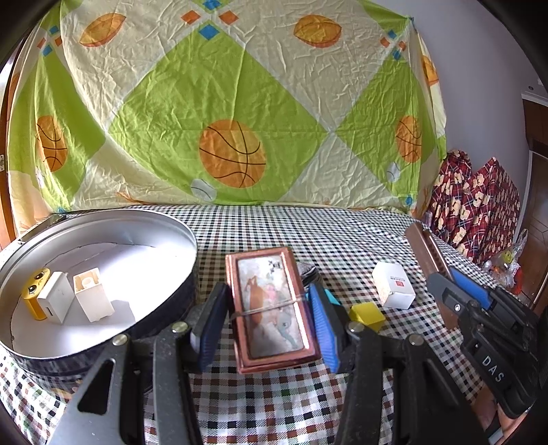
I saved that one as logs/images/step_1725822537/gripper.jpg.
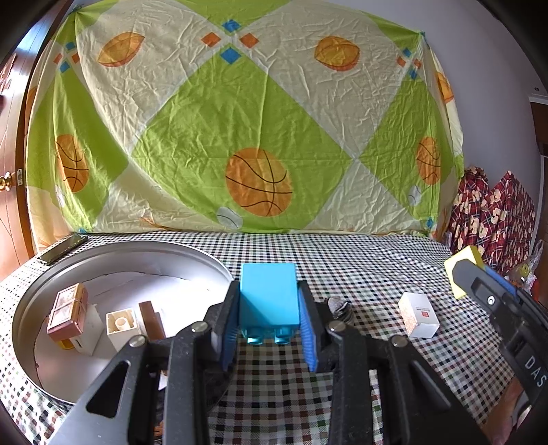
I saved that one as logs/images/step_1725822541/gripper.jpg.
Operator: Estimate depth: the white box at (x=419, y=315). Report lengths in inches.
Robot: 8.0 in.
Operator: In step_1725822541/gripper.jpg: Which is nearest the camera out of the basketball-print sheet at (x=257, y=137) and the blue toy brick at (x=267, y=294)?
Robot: The blue toy brick is nearer.
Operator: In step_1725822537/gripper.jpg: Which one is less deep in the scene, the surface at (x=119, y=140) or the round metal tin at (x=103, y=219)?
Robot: The round metal tin at (x=103, y=219) sits closer.
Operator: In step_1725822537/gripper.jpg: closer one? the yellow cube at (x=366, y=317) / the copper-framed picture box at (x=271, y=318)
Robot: It looks like the copper-framed picture box is nearer.
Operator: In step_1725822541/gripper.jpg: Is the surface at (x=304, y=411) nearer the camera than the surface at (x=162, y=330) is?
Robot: yes
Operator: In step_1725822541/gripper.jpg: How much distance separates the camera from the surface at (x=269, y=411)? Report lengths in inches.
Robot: The depth is 4.9 in.
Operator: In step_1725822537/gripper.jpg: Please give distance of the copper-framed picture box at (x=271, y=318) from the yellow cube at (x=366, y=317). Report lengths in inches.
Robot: ~4.9 in
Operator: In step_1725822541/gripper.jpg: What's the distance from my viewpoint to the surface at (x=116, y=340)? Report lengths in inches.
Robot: It's about 5.2 in away.
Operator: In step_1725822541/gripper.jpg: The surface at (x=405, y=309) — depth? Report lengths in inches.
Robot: Somewhere near 9.3 in.
